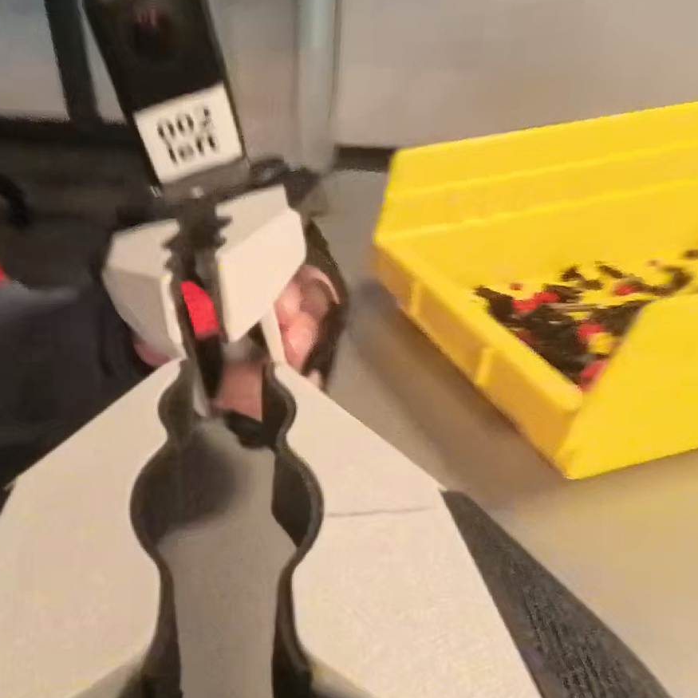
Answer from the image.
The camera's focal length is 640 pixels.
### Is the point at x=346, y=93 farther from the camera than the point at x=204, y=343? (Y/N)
Y

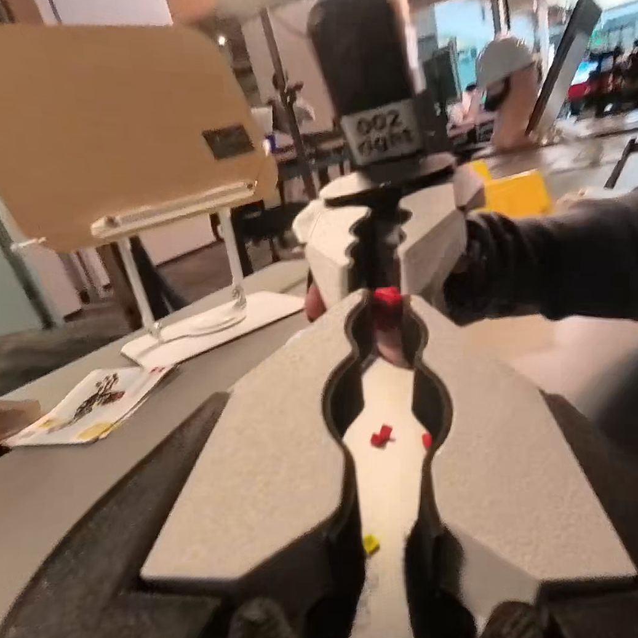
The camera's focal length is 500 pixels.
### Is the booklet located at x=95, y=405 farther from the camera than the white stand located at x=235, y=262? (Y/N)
N

